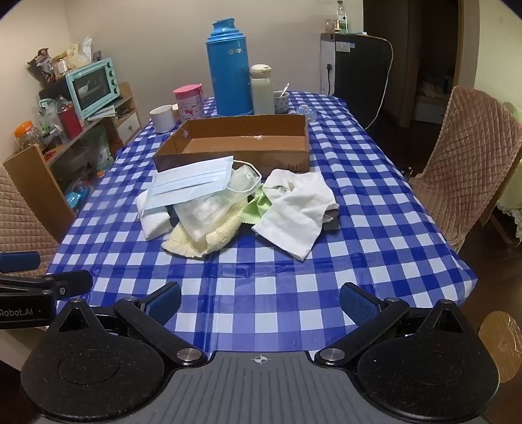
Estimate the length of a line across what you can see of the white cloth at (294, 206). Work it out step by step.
Physical size ≈ 11.3 cm
Endpoints: (263, 186), (322, 224)
Size in the image = √((322 − 263)² + (224 − 186)²) = 70 px
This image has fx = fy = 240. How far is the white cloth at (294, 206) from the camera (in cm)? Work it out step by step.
Depth = focal length × physical size / size in the image = 240 × 11.3 / 70 = 38.7 cm
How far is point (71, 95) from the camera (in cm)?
81.8
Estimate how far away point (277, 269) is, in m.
0.34
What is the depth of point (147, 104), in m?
1.35
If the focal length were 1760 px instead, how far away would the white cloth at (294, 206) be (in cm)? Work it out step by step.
Depth = focal length × physical size / size in the image = 1760 × 11.3 / 70 = 284.1 cm
